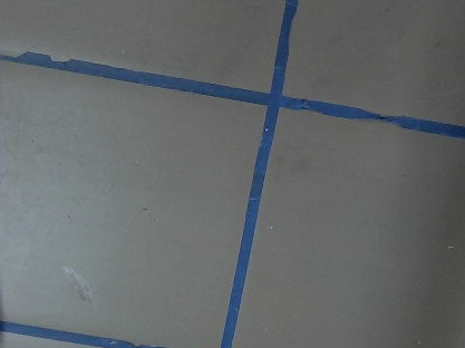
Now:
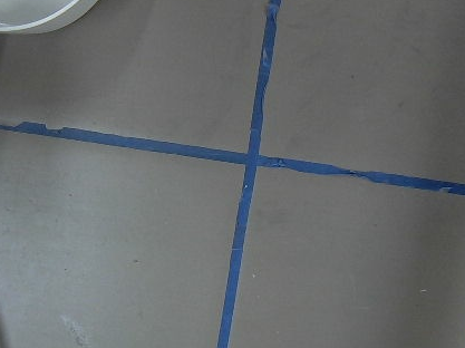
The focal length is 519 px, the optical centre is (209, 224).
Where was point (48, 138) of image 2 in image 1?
[53, 71]
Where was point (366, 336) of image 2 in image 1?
[388, 295]
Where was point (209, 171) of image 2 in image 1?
[227, 112]
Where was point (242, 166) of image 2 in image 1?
[263, 107]
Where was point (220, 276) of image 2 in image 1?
[235, 227]
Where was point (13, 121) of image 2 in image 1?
[15, 50]
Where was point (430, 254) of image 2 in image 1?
[461, 209]
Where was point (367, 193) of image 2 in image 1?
[397, 141]
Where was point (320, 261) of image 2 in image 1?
[343, 213]
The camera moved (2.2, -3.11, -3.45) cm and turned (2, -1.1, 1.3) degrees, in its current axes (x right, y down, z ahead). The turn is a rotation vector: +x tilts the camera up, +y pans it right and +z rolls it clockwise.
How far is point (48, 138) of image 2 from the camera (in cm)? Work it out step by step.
Match in image 1: (53, 71)
Lens distortion: small
With the camera's turn undone = (53, 71) rotated by (-2, 1.1, -1.3) degrees = (62, 95)
Disparity in y = 95 - 138 = -43 px
Pixels from centre = 95 - 224 = -129 px
Depth = (focal length * move down - pixels from centre * move ahead) / disparity = (519 * (-3.11) - (-129) * (-3.45)) / (-43) = (-1614.09 - 445.05) / (-43) = -2059.14 / (-43) = 47.9 cm
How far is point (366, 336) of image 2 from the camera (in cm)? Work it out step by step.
Match in image 1: (388, 295)
Lens distortion: small
With the camera's turn undone = (388, 295) rotated by (-2, 1.1, -1.3) degrees = (402, 310)
Disparity in x = 402 - 366 = 36 px
Pixels from centre = 402 - 209 = 193 px
Depth = (focal length * move right - pixels from centre * move ahead) / disparity = (519 * 2.2 - 193 * (-3.45)) / 36 = (1141.8 - (-665.85)) / 36 = 1807.65 / 36 = 50.2 cm
